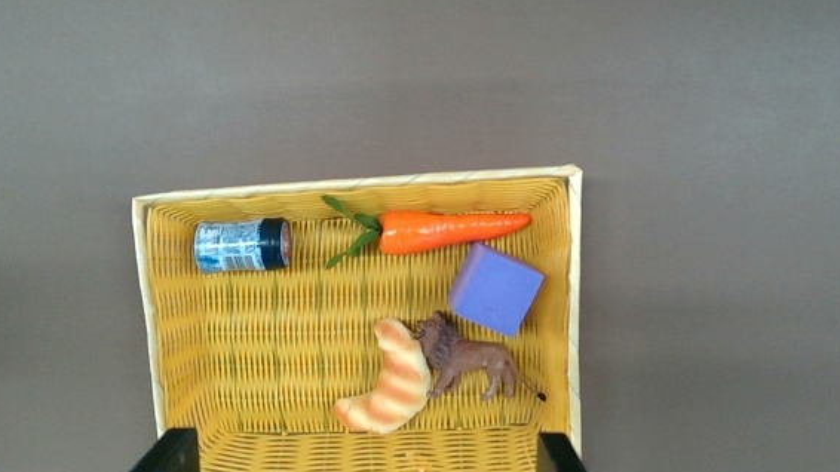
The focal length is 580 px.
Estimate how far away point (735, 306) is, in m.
0.56
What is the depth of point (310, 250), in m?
0.56
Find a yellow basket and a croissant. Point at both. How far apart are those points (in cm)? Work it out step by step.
Yellow basket: pixel (254, 352), depth ≈ 57.1 cm
Croissant: pixel (383, 410), depth ≈ 54.3 cm
Offset in the image plane ≈ 13.9 cm
Depth offset = 57.1 - 54.3 = 2.8 cm
Straight-line distance = sqrt(offset in the image plane^2 + depth offset^2) = sqrt(13.9^2 + 2.8^2) = 14.2 cm
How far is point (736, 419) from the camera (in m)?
0.57
